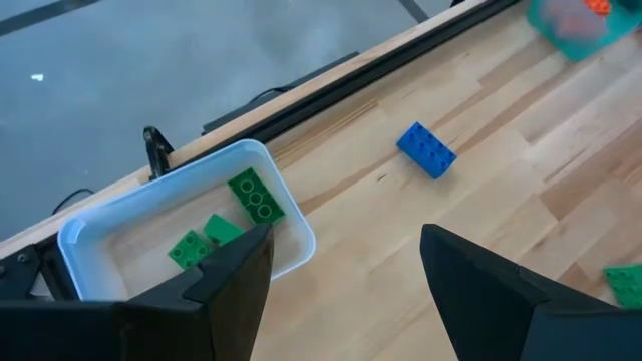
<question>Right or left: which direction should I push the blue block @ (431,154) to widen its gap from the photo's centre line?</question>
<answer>right</answer>
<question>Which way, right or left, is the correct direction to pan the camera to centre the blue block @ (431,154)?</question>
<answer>right</answer>
